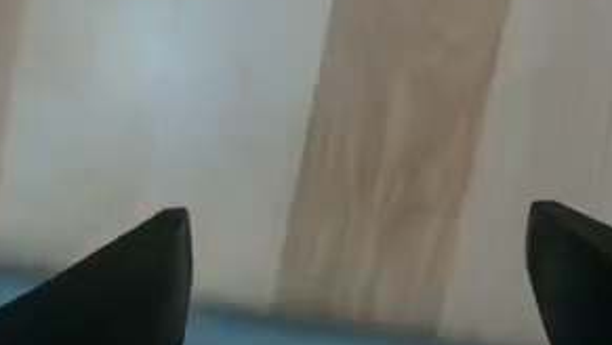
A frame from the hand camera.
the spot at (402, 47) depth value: 18.0 centimetres
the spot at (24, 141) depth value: 19.4 centimetres
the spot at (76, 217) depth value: 19.6 centimetres
